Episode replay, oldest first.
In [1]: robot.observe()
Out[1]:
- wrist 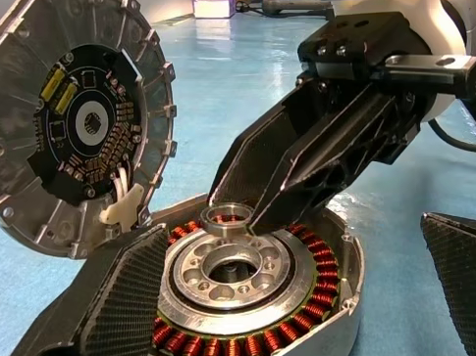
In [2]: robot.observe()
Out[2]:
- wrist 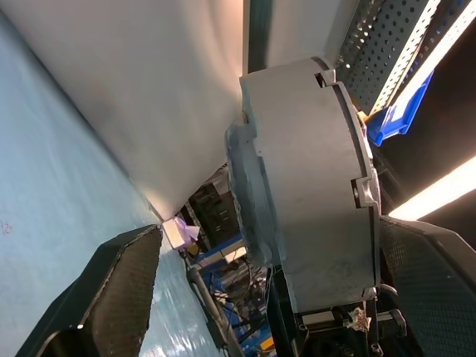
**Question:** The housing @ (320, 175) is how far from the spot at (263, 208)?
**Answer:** 2.0 cm

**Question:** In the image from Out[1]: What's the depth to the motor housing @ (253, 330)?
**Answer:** 11.8 cm

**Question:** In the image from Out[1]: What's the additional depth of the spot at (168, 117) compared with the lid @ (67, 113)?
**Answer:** 4.5 cm

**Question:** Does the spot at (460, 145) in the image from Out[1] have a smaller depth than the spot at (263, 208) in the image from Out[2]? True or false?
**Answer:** false

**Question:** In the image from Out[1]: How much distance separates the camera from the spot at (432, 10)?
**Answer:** 14.2 cm

